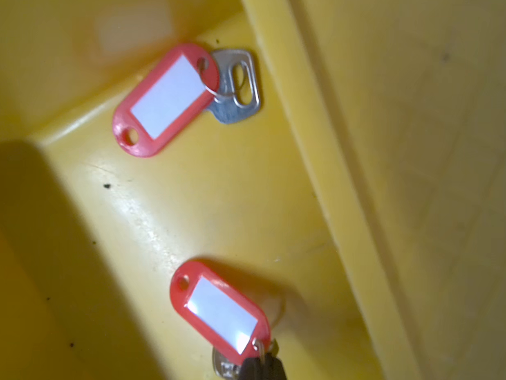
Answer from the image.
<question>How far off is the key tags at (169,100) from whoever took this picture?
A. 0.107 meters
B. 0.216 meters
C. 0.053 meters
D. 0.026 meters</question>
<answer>A.</answer>
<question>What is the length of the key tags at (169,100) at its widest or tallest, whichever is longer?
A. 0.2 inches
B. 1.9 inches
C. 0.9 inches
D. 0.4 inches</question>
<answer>B.</answer>
